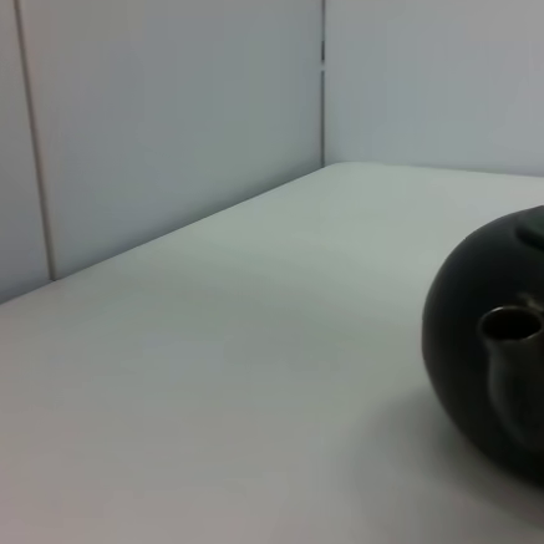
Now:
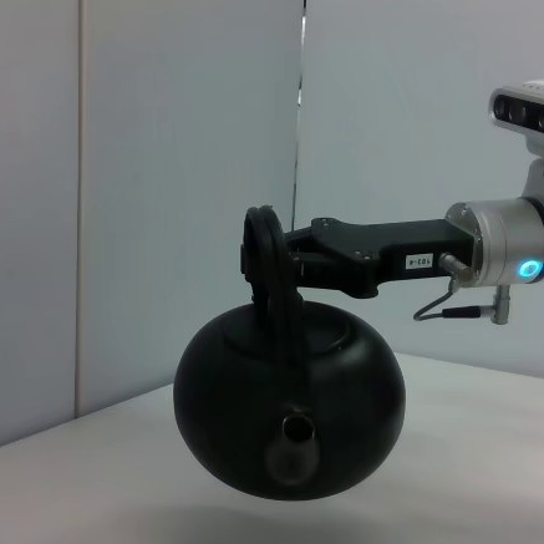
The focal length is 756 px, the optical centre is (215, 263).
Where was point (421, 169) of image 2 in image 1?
out of view
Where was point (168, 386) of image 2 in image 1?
[175, 232]
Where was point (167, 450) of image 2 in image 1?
[171, 318]
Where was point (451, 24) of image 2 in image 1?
out of view
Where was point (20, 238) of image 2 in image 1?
out of view
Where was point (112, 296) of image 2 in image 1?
[85, 117]
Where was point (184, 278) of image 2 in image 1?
[185, 89]
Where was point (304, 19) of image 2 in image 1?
out of view
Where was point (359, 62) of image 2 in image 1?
out of view
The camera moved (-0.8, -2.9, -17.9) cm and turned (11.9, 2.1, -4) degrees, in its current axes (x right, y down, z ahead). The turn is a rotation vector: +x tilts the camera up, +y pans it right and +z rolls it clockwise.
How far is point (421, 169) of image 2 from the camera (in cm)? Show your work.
Same point in image 1: out of view, so can't triangulate
Depth ≈ 91.2 cm
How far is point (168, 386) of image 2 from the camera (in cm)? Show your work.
Same point in image 1: (175, 232)
Lens distortion: small
With the camera's turn undone = (175, 232) rotated by (-11.9, -2.1, 4) degrees = (143, 386)
Shift in x = 143 - 168 = -25 px
Pixels from centre = 143 - 215 = -72 px
Depth = (focal length · move right - pixels from centre · move ahead) / shift = (756 · (-0.8) - (-72) · (-17.9)) / (-25) = (-604.8 - 1288.8) / (-25) = -1893.6 / (-25) = 75.7 cm
